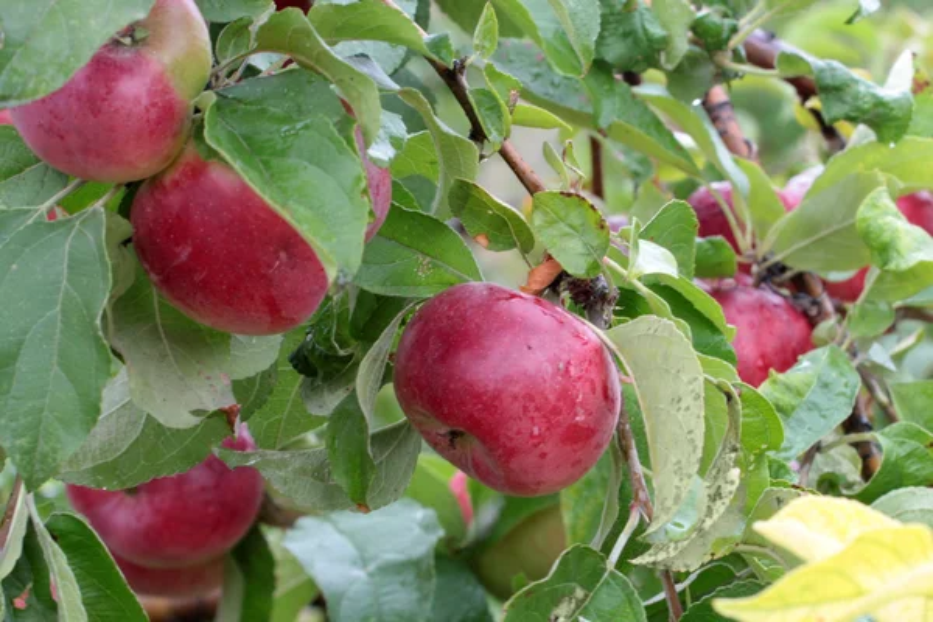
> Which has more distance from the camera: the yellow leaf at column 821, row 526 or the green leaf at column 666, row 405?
The green leaf
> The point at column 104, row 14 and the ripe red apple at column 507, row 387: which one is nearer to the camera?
The point at column 104, row 14
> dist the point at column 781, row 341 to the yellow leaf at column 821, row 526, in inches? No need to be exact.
15 in
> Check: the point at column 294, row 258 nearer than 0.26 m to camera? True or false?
False
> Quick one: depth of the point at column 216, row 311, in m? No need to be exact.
0.59 m
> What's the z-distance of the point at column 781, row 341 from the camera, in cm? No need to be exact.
89 cm
